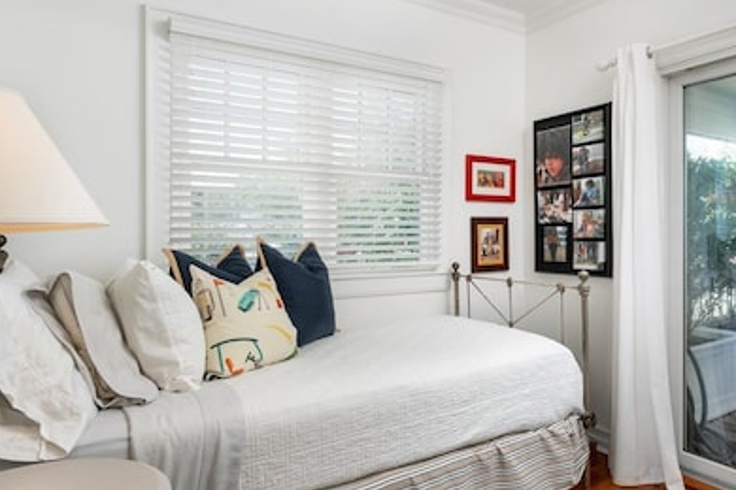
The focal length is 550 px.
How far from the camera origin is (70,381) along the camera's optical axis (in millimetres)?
1578

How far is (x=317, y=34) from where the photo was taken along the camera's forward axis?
2859 mm

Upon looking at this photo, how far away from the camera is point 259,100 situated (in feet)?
8.98

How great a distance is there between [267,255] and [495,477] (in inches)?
52.6

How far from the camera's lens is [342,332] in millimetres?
2744

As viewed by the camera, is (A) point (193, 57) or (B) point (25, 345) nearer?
(B) point (25, 345)

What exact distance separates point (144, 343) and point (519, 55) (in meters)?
2.78

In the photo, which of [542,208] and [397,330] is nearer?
[397,330]

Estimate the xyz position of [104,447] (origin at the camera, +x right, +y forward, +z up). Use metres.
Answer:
(-0.65, 1.55, -0.51)

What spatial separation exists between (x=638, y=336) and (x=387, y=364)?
1311 mm

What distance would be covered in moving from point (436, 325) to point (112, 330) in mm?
1451

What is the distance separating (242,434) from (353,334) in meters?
1.04

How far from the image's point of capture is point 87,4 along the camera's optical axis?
2.45 meters

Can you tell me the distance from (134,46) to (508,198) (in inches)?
84.6

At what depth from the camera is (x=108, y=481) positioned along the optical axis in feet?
4.27

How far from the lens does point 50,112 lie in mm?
2407

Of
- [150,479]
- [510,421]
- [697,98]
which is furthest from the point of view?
[697,98]

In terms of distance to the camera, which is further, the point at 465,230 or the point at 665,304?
the point at 465,230

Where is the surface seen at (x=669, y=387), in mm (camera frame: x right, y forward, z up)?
(1485, 2531, -704)

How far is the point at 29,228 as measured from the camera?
58.5 inches

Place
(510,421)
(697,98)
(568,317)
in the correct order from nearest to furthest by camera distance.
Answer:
(510,421) → (697,98) → (568,317)

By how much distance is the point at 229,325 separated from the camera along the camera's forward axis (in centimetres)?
217

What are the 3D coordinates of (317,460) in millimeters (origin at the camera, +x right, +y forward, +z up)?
(-138, 1761, -663)
